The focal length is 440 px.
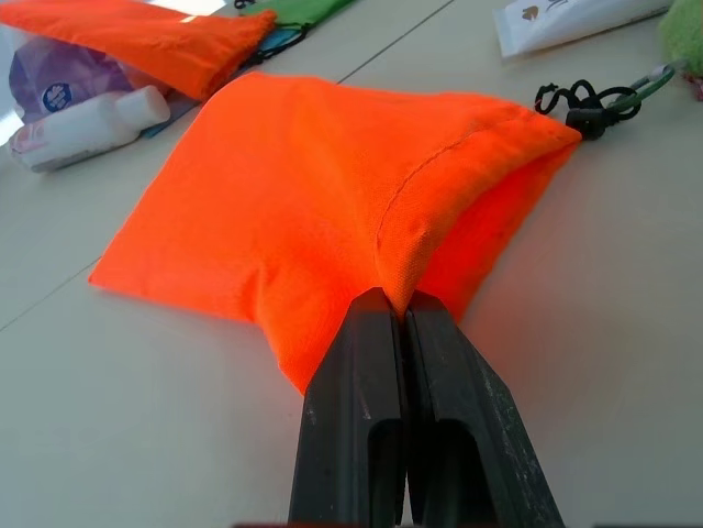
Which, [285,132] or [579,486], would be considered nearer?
[579,486]

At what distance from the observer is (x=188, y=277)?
0.17 meters

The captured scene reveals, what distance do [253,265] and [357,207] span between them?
4.7 cm

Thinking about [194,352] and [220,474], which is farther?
[194,352]

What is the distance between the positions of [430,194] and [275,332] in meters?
0.06

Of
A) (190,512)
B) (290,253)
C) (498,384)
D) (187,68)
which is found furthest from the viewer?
(187,68)

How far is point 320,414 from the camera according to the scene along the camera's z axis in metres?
0.06

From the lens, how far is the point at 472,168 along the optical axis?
11.4cm

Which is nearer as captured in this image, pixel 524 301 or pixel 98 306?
pixel 524 301

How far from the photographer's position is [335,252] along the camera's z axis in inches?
5.01

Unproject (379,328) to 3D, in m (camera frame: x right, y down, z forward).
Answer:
(0.005, 0.011, 0.076)

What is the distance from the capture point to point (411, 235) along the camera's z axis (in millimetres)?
94

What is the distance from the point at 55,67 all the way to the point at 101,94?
0.143ft

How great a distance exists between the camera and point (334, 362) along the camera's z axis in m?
0.07

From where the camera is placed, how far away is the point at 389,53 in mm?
273

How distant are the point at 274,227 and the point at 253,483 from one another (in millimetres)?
80

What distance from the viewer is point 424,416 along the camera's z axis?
6.3cm

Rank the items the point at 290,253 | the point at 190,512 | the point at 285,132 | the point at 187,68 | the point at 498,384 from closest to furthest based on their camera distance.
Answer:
1. the point at 498,384
2. the point at 190,512
3. the point at 290,253
4. the point at 285,132
5. the point at 187,68

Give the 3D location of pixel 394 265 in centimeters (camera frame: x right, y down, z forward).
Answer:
(0.9, 0.0, 9.0)

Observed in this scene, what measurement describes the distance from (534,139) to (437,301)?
0.08m

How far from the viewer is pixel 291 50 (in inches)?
13.97

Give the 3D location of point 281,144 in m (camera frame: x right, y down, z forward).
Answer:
(-0.028, -0.049, 0.174)

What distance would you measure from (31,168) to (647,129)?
0.43m
